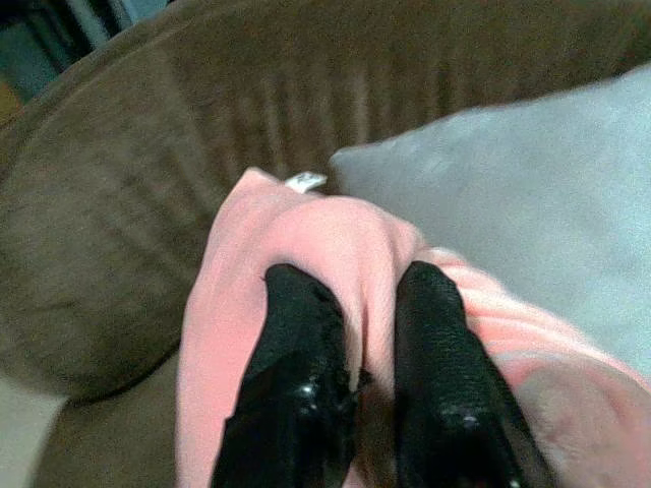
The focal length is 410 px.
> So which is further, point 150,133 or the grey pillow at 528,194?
point 150,133
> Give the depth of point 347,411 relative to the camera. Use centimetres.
6.2
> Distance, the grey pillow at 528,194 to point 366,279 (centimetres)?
25.5
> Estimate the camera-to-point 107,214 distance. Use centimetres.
52.1
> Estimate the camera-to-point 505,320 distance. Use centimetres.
9.9
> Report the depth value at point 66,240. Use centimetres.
50.8
